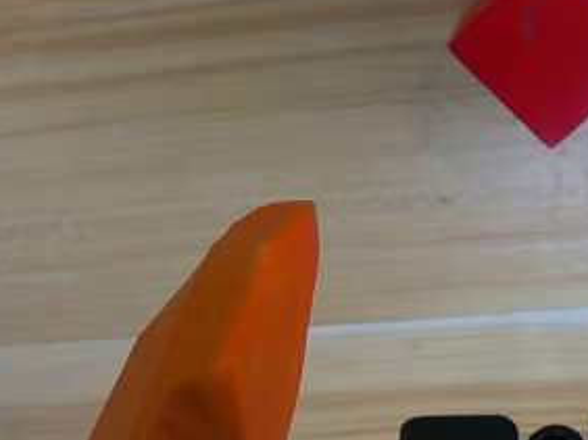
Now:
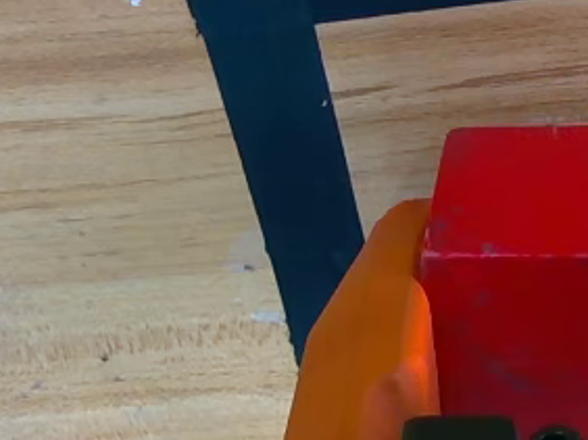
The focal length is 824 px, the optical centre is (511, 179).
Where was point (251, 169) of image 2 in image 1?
out of view
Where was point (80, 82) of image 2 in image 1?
out of view
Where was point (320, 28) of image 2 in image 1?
out of view
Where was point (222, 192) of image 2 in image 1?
out of view
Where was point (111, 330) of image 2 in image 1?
out of view
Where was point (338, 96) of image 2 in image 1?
out of view
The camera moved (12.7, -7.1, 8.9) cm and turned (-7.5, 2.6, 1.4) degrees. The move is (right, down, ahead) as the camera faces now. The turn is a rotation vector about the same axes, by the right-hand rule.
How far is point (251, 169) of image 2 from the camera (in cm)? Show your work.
Match in image 1: out of view, so can't triangulate
Depth by eye ≈ 15.7 cm
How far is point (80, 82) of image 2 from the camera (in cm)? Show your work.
Match in image 1: out of view, so can't triangulate
Depth by eye ≈ 14.8 cm
